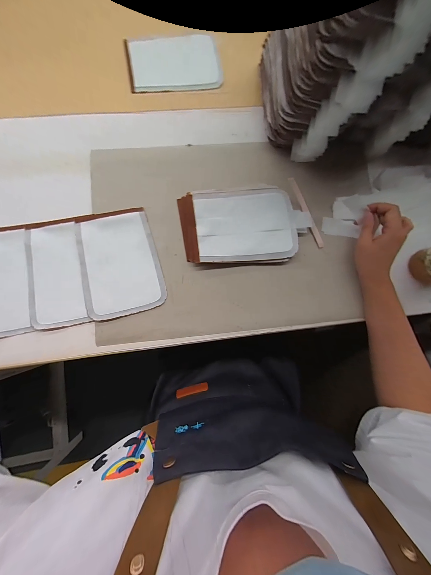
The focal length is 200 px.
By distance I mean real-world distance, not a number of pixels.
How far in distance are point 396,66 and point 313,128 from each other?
0.107 m

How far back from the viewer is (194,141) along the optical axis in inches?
16.79

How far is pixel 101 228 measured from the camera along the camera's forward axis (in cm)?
36.2

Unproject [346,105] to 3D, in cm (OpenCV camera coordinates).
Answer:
(18.6, -25.9, 29.0)

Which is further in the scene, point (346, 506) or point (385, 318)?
point (385, 318)

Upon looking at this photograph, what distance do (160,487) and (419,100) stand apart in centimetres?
61.2

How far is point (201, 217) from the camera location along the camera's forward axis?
14.08 inches

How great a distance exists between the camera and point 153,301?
358mm

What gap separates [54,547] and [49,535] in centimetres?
1.2

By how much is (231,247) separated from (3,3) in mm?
657

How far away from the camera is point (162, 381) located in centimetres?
48.2

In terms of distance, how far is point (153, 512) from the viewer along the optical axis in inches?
7.18

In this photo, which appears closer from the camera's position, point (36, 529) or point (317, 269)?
point (36, 529)

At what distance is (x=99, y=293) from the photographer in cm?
35.3

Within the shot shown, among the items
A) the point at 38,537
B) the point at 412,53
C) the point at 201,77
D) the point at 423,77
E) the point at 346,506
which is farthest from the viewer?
the point at 201,77

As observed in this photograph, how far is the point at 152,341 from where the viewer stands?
35.2cm

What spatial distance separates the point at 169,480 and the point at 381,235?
0.445 meters

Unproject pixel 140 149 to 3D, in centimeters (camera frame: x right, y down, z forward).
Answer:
(-14.5, -26.4, 39.1)

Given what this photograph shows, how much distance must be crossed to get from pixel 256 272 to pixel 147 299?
203mm

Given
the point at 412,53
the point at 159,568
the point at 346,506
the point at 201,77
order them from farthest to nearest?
the point at 201,77 > the point at 412,53 > the point at 346,506 > the point at 159,568

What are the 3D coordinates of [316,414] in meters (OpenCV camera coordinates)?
(0.225, 0.282, 0.451)

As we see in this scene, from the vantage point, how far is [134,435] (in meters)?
0.273

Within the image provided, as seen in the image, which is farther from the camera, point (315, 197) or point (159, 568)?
point (315, 197)
